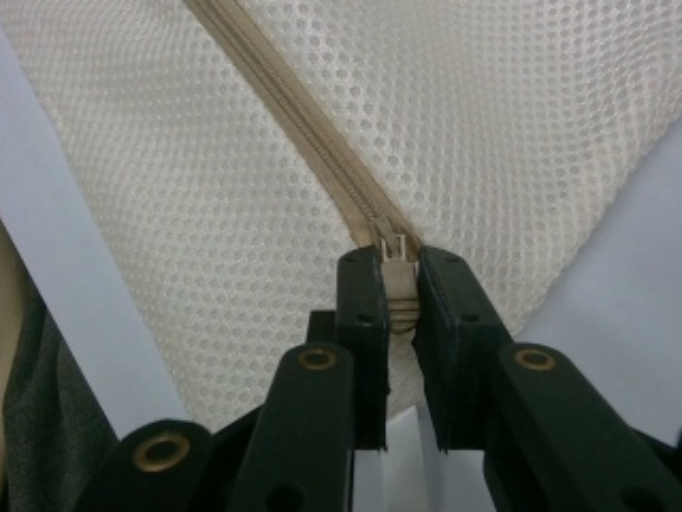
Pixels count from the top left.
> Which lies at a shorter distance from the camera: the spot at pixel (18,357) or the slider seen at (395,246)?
slider seen at (395,246)
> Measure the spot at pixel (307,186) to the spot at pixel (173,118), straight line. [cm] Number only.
5.3
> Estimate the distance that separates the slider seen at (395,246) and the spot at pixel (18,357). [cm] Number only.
19.9
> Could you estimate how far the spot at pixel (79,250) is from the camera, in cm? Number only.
15.9
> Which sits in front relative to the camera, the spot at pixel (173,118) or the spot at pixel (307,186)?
spot at pixel (307,186)
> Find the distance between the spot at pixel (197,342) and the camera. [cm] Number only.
11.8
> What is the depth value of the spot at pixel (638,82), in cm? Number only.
12.0
